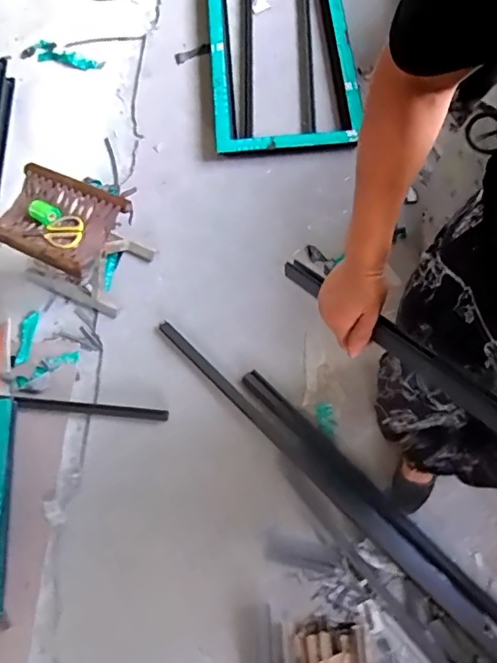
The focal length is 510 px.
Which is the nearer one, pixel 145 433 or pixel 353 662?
pixel 353 662

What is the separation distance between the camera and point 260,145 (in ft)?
5.364

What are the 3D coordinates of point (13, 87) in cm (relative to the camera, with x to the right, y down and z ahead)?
(-79.6, -83.1, 175.5)

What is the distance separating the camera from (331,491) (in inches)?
52.94

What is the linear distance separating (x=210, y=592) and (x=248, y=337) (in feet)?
2.208

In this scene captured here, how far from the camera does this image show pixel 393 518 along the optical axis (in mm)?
1288

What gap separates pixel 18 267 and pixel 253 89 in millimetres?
1004

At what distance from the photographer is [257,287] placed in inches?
61.92

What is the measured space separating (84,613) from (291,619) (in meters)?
0.491

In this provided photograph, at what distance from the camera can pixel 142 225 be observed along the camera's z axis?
1558 mm

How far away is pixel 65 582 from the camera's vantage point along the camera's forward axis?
1.287 metres

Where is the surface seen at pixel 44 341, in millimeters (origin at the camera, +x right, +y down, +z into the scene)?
(-595, 27, 1540)

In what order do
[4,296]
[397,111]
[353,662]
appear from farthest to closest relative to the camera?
[4,296]
[353,662]
[397,111]

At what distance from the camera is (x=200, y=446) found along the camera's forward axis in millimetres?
1412

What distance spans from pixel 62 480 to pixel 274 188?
3.459ft

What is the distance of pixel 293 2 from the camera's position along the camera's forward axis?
188.7cm

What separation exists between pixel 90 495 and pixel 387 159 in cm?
119.1

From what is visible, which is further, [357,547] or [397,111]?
[357,547]

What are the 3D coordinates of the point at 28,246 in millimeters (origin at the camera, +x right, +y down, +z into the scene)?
(-552, -216, 1316)

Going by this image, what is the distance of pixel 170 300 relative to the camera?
155.3 centimetres

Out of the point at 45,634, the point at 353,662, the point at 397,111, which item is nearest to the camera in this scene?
the point at 397,111

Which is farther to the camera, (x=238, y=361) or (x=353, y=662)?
(x=238, y=361)

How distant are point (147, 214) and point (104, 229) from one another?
23.7 centimetres
